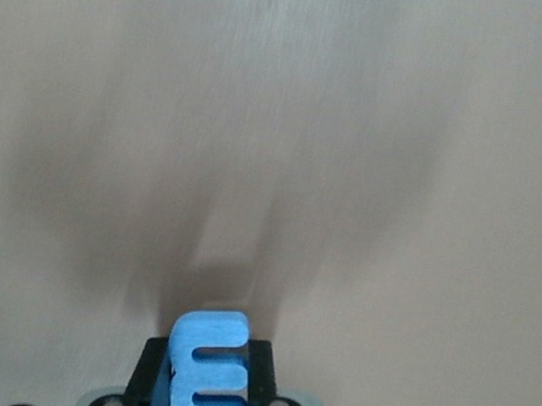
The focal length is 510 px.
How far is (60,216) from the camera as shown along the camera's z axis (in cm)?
15.8

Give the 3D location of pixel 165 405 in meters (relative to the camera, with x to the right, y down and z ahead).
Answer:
(-0.031, 0.060, 0.148)

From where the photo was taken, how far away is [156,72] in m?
0.155

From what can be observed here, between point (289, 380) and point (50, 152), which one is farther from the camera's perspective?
point (289, 380)

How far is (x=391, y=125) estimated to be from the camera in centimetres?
16.8

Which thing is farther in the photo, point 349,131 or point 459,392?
point 459,392

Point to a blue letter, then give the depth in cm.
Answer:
(208, 368), 14.6 cm

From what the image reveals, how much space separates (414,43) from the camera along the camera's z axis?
6.49 inches

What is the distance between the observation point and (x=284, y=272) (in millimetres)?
171

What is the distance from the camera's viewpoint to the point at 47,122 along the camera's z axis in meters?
0.153

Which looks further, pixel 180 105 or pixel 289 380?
pixel 289 380

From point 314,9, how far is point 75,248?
0.108 meters

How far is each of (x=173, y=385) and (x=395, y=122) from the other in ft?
0.353

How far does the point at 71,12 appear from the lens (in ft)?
0.489

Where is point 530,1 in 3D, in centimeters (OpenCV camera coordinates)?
(8.4, -6.6, 16.8)

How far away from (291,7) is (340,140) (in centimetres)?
4.5

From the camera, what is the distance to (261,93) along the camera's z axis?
161 millimetres

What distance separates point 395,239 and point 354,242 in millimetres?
14
